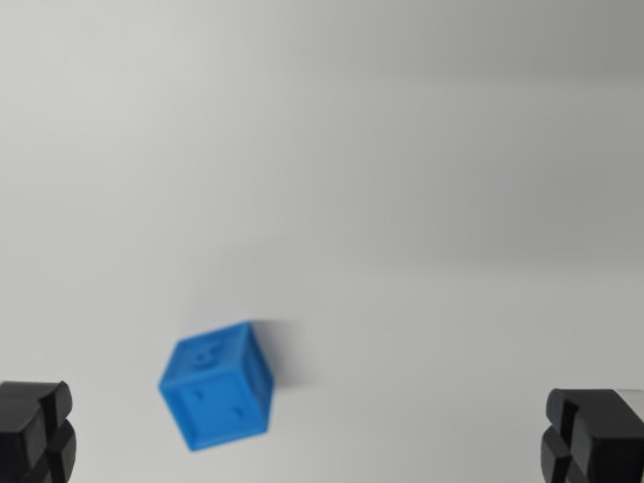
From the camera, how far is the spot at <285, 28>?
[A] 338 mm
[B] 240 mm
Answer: A
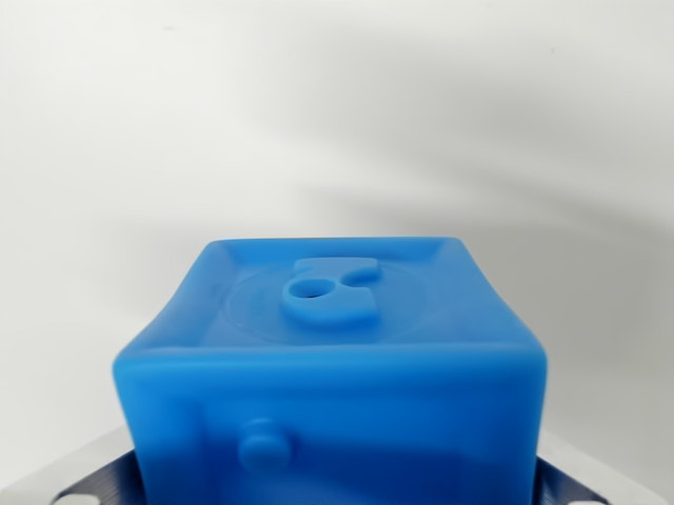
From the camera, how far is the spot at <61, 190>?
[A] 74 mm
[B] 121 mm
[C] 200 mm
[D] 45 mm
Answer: C
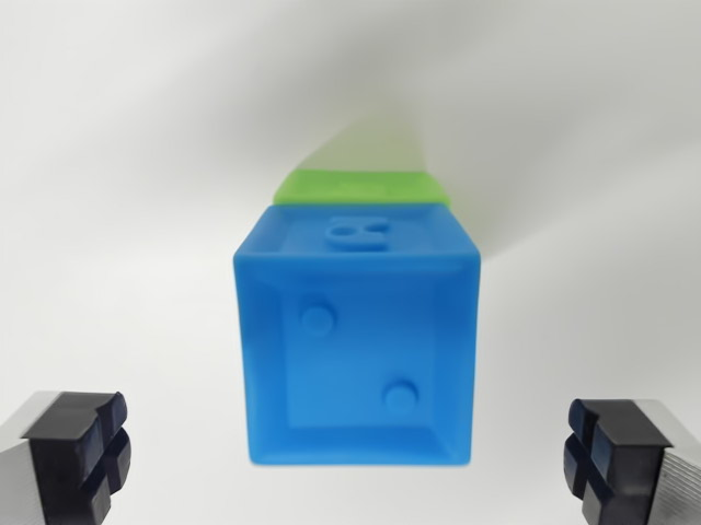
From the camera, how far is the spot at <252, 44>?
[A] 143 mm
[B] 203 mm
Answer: B
